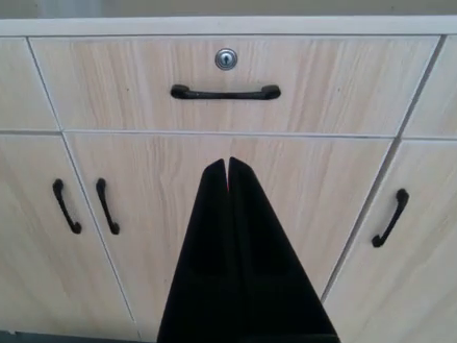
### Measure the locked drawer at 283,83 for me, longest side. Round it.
Somewhere around 35 centimetres.

